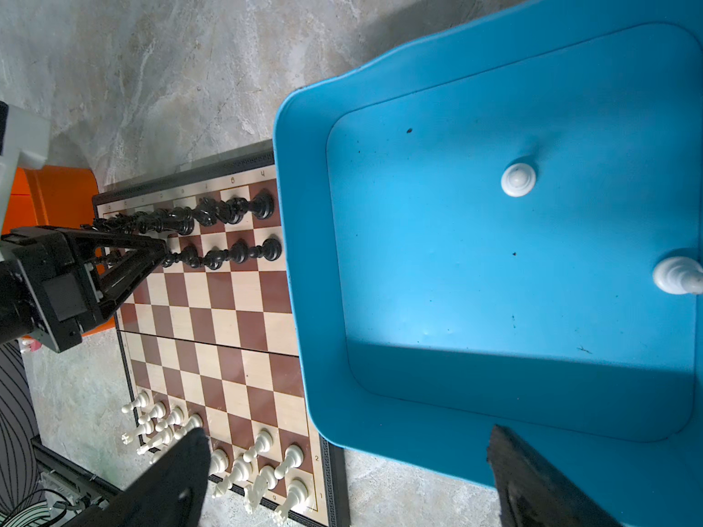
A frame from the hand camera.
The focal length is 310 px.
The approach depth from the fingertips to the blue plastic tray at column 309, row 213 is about 123 millimeters.
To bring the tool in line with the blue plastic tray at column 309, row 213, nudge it left.
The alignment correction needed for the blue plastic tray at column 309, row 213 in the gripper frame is 21 millimeters left and 31 millimeters up.
